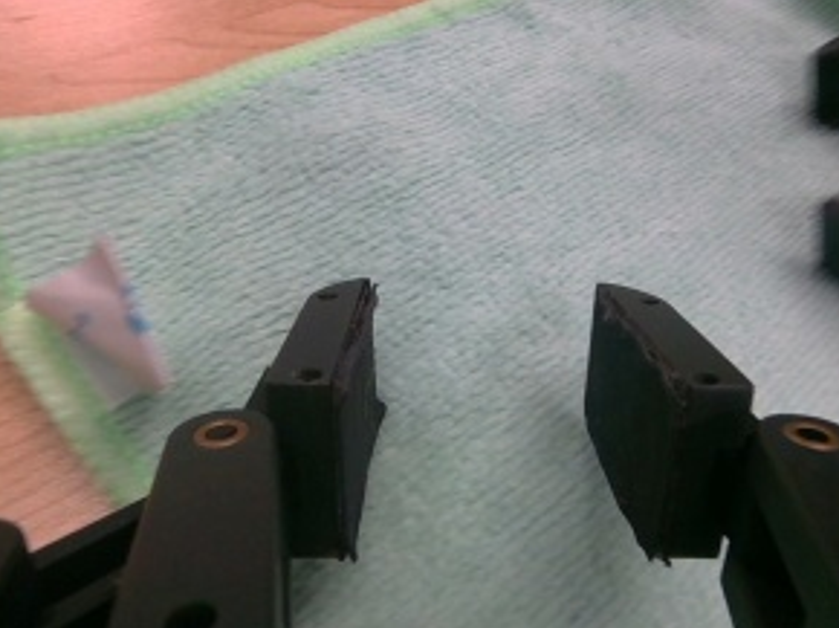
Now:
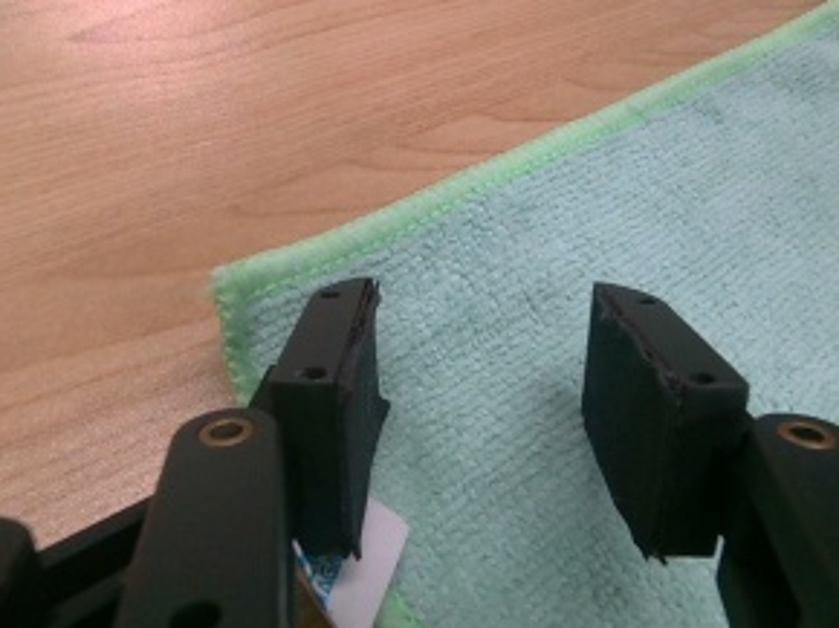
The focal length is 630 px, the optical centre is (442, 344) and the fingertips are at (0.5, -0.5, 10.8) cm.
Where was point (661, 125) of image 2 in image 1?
[466, 28]
